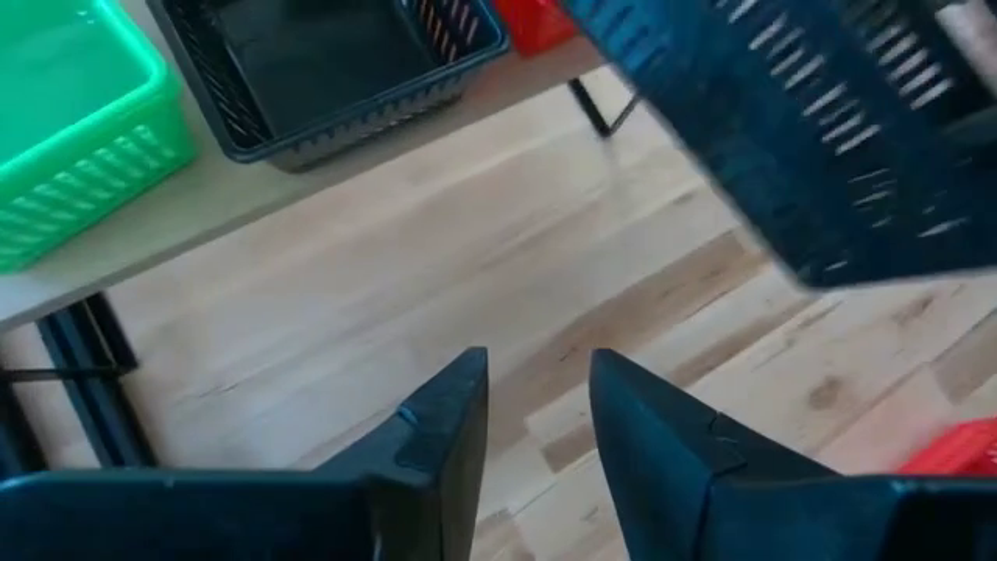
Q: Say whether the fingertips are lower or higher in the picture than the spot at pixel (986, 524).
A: Higher.
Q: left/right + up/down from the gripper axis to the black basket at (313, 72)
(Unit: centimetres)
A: Left 9.9 cm, up 6.9 cm.
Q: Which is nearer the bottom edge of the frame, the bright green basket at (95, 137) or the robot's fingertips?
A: The robot's fingertips.
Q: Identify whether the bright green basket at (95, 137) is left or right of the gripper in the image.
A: Left.
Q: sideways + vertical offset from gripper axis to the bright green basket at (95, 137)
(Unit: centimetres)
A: Left 13.7 cm, up 4.5 cm.
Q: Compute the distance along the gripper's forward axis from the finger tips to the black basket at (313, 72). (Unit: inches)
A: 6.2 in.
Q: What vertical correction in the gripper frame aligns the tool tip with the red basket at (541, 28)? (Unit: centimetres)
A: Up 8.6 cm.
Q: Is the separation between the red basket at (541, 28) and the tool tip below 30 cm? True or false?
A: True.
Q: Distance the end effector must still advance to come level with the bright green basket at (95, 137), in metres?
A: 0.065 m.
